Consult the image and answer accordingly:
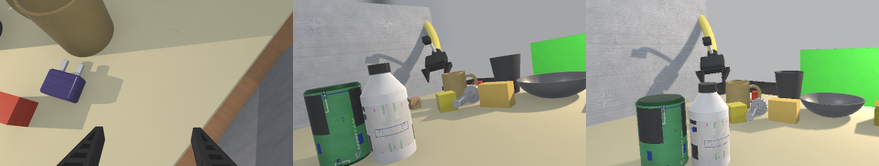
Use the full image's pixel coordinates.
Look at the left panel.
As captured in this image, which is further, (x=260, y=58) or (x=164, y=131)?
(x=260, y=58)

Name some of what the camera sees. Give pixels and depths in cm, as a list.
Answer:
- cube (16, 110): 19.4 cm
- mug (71, 23): 17.4 cm
- charger (64, 83): 20.4 cm

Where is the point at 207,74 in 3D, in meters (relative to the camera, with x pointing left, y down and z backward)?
(-0.071, -0.010, -0.210)

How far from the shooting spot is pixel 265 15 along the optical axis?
22.5cm

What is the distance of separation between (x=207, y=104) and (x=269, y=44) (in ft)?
4.18

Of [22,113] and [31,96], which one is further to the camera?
[31,96]

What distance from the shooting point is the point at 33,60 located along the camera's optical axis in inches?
9.57

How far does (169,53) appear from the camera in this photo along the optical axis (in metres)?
0.22

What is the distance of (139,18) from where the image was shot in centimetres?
24.5

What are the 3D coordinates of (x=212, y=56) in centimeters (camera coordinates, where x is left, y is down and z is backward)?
(-7.9, -3.2, -21.6)

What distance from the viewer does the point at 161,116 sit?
20.1 cm

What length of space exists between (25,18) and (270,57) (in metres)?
1.33

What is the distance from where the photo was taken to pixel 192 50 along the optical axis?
0.22 meters

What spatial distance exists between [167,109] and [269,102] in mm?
706

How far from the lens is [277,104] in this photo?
64.5cm

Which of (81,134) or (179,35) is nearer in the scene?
(81,134)

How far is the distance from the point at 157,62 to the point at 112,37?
0.07 metres

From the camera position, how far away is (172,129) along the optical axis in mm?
196
